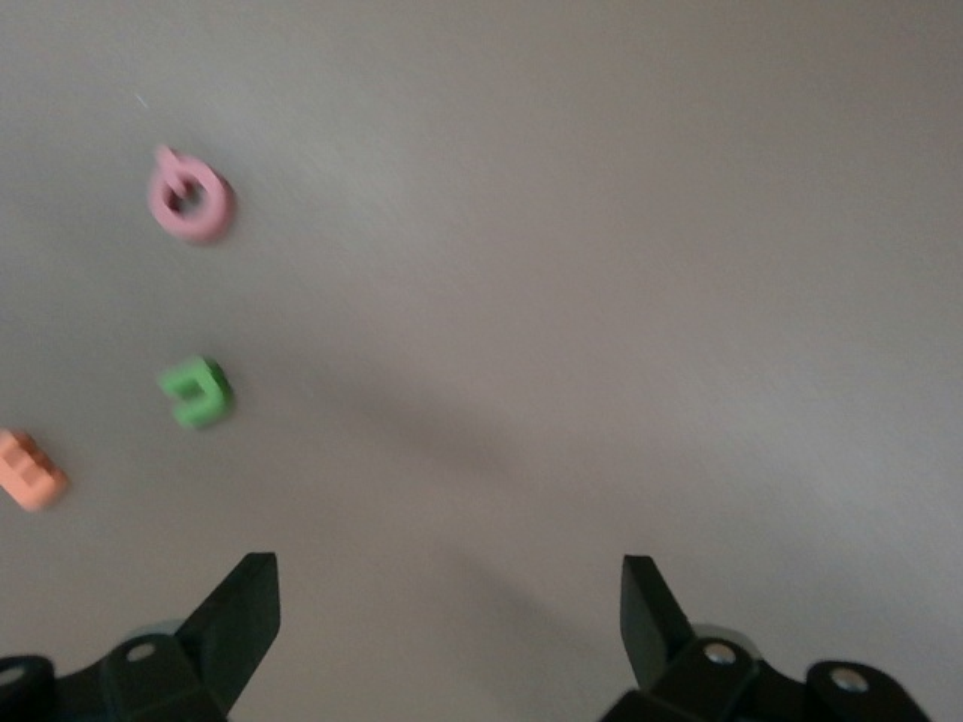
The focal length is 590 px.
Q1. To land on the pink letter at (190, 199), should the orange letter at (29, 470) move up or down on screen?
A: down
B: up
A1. B

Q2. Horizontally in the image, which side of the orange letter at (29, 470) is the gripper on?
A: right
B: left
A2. A

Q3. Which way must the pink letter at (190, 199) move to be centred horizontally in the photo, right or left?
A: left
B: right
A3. B

